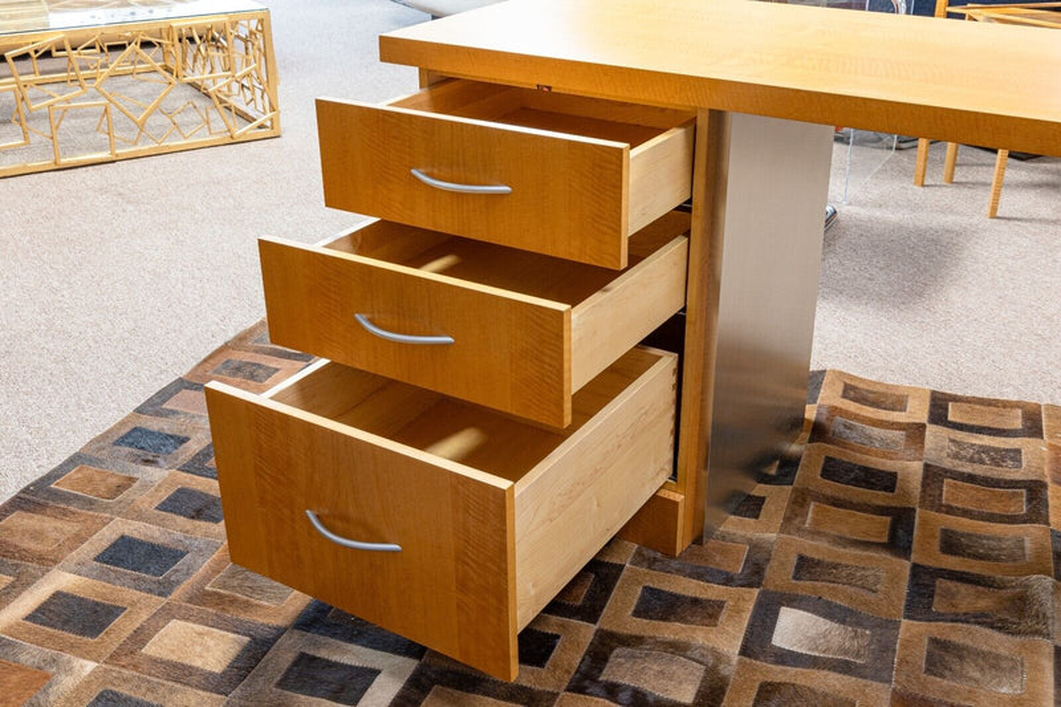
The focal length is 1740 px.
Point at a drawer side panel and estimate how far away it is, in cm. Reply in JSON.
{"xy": [593, 487], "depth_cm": 225.9}
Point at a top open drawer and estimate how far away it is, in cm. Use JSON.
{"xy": [508, 165], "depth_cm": 217.8}
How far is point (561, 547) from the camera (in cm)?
221.3
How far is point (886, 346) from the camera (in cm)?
319.0
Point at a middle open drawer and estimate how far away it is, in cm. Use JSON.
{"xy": [474, 311], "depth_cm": 214.0}
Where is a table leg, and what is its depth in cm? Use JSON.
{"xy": [751, 299], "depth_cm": 247.5}
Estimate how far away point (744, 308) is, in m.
2.463
